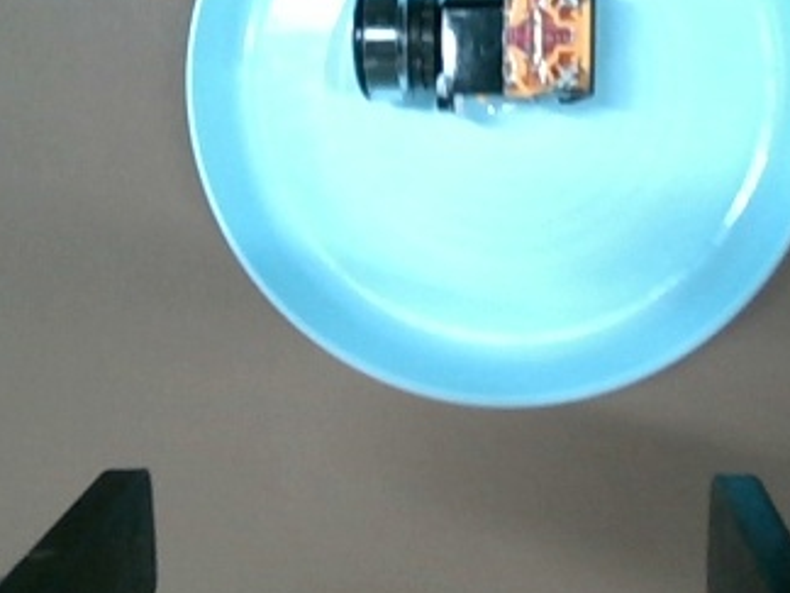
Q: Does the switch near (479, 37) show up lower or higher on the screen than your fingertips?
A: Higher
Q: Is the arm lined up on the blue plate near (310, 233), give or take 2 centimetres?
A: No
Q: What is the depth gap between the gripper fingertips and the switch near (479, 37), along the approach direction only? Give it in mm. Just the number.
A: 102
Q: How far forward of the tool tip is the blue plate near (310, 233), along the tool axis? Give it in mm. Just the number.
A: 127
